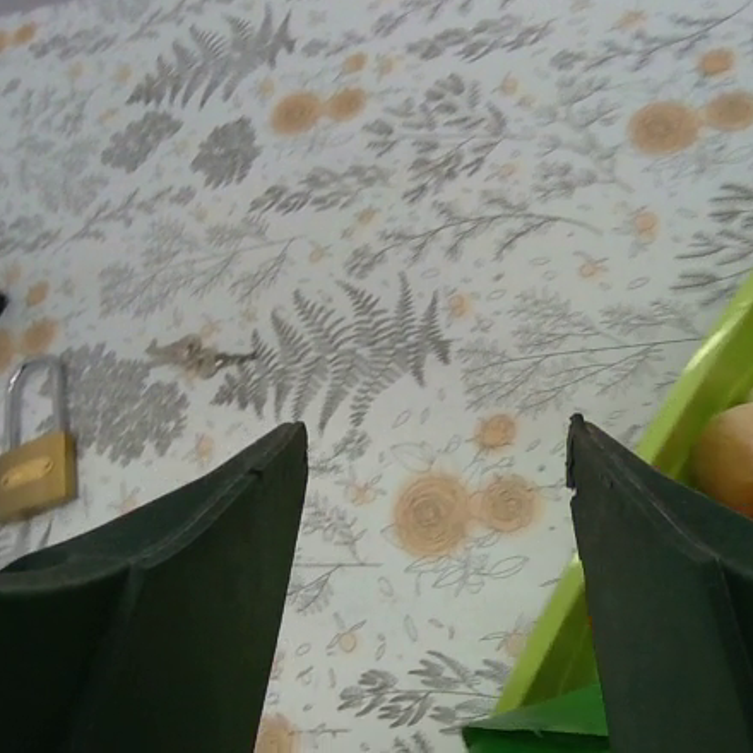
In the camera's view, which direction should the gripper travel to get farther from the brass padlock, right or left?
right
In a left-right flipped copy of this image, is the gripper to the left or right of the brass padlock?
left
